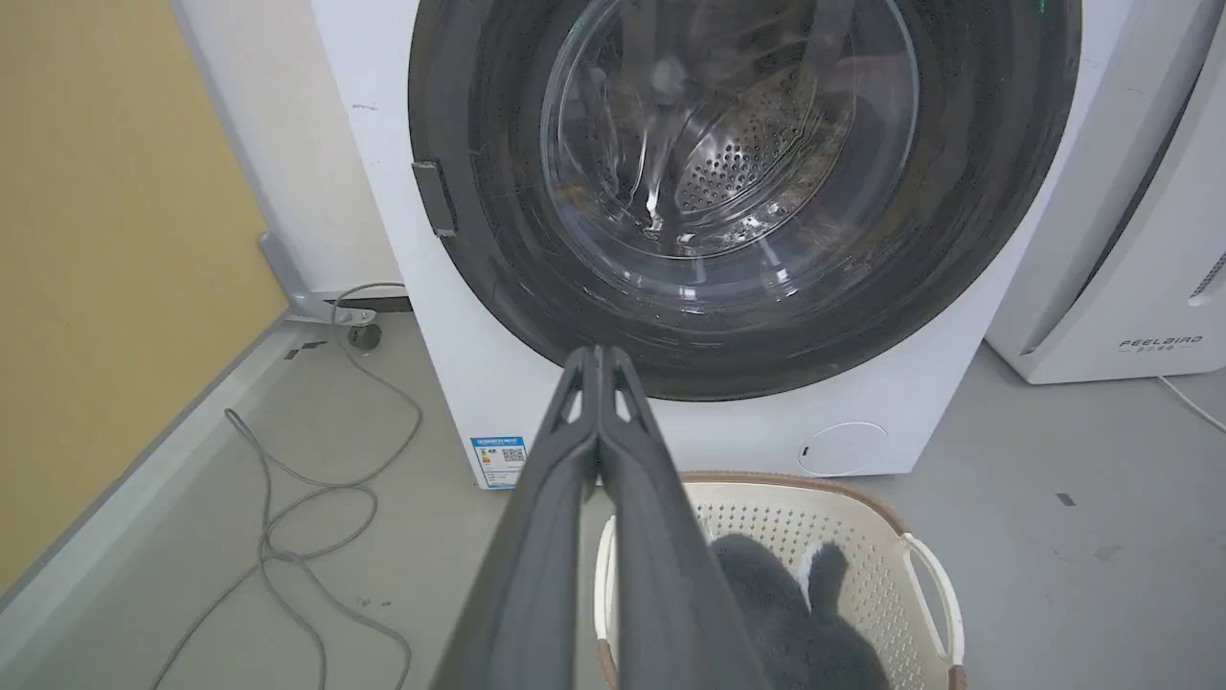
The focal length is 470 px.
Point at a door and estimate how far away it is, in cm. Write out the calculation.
Location: (499, 260)
Edge pixels: (423, 200), (1032, 200)
Size in pixels = 1032 − 423 = 609 px
True size ≈ 48.3 cm
Distance from the camera = focal length × true size / size in pixels = 470 × 48.3 / 609 = 37.3 cm
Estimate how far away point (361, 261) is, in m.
1.055
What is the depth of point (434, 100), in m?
0.336
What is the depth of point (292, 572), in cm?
62.5
